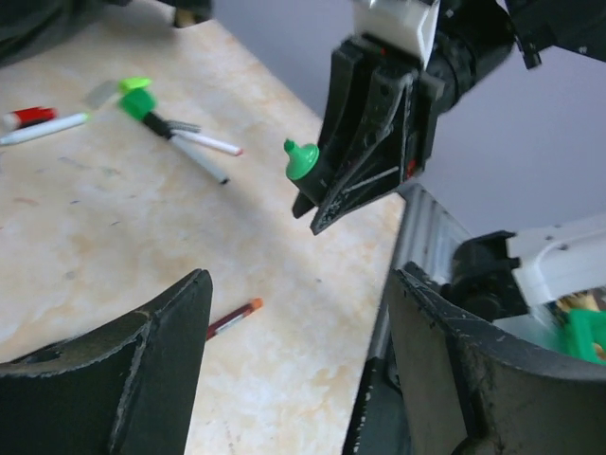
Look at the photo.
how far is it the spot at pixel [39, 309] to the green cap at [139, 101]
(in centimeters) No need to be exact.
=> 23
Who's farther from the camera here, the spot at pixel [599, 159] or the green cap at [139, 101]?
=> spot at pixel [599, 159]
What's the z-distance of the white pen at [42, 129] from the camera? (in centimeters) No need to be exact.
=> 33
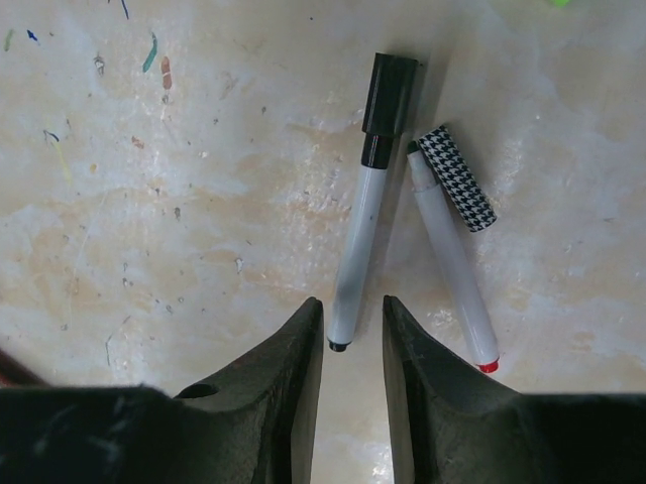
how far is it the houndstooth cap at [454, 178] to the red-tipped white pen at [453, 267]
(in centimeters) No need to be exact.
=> 3
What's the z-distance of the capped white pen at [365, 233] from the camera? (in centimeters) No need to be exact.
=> 15
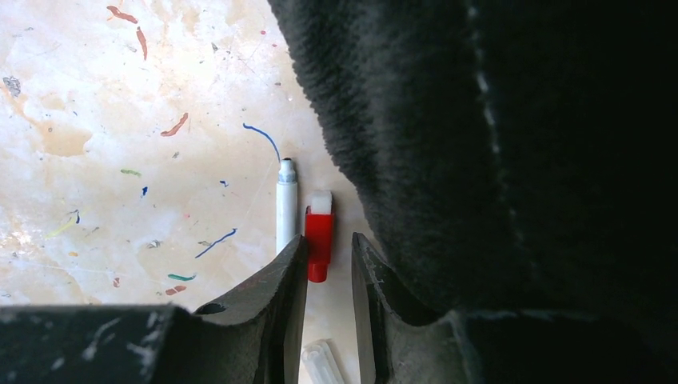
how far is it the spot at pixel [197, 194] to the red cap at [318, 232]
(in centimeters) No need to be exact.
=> 6
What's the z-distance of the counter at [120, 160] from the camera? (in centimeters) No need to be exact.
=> 15
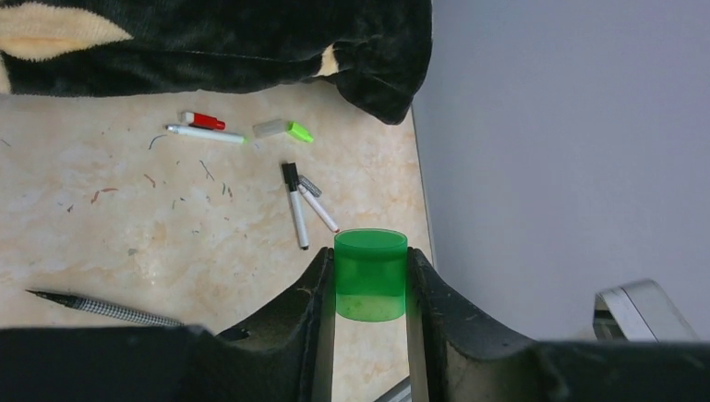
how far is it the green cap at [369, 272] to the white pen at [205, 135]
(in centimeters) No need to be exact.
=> 32
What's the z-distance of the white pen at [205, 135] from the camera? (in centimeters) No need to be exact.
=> 40
